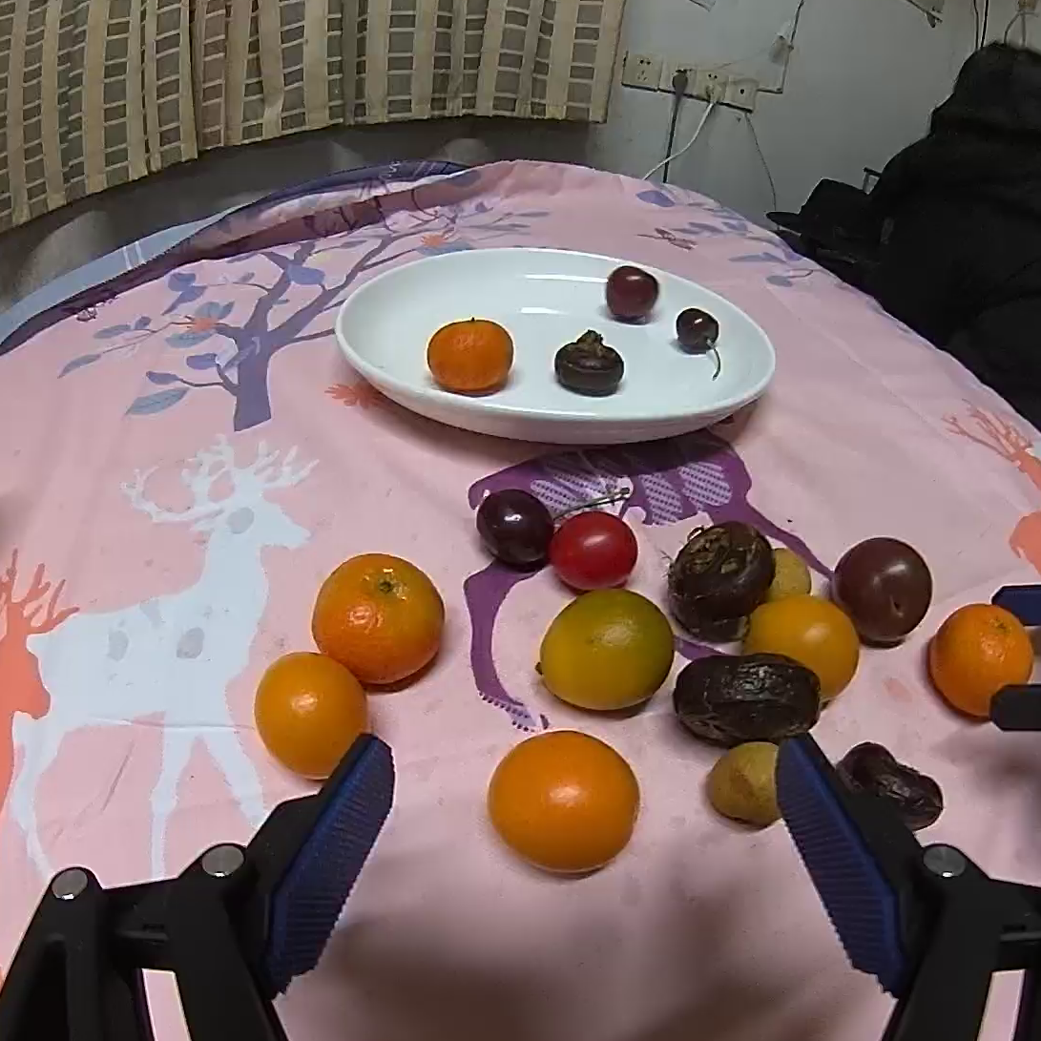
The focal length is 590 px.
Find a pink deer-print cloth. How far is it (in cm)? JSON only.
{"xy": [657, 1029], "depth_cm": 11.9}
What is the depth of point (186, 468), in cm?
23.5
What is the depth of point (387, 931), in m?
0.129
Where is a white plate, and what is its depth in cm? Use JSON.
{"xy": [541, 296], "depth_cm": 37.5}
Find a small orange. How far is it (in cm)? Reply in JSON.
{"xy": [562, 800], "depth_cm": 13.2}
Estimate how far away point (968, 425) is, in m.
0.342
